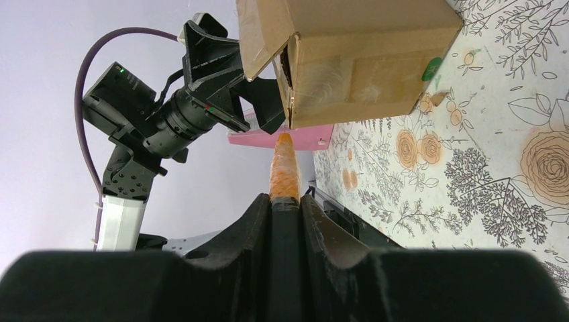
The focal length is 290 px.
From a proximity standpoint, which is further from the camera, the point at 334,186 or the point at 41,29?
the point at 41,29

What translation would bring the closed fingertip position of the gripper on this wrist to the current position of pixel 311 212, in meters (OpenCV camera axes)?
(0.010, 0.000, -0.037)

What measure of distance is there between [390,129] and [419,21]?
14.1 cm

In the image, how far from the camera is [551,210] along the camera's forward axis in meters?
0.156

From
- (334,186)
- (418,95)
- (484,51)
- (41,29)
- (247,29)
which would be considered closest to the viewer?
(484,51)

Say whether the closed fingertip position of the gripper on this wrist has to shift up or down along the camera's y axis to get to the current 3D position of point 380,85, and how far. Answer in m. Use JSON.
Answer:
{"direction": "up", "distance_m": 0.081}

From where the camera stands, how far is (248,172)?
0.853 m

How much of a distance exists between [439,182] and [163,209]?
2.509 ft

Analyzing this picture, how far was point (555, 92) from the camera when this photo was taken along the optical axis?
0.145m

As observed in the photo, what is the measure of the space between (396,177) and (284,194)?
0.227 metres

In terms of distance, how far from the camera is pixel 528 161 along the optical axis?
6.47 inches

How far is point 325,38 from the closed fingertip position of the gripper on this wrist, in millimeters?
106

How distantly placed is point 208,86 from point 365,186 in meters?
0.263

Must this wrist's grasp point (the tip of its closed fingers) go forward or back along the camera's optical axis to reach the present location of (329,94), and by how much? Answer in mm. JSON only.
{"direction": "forward", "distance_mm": 79}

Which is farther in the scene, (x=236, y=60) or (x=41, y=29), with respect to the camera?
(x=41, y=29)

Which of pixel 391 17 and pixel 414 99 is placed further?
pixel 414 99

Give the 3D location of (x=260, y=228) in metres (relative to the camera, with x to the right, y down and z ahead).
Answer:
(-0.009, 0.021, 0.096)

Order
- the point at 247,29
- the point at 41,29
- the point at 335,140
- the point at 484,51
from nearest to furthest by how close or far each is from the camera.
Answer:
1. the point at 484,51
2. the point at 247,29
3. the point at 335,140
4. the point at 41,29

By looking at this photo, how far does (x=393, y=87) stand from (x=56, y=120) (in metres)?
0.888

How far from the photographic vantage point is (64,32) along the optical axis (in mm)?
755

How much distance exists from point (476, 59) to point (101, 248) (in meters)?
0.504

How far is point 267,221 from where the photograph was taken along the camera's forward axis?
107 millimetres

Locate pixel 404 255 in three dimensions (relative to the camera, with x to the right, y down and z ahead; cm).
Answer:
(1.3, 1.0, 3.3)

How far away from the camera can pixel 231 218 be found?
0.858 metres

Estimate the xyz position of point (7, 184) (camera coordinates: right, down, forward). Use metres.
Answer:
(-0.750, 0.055, 0.769)

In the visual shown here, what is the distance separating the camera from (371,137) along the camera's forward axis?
0.375 m

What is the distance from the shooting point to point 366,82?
226mm
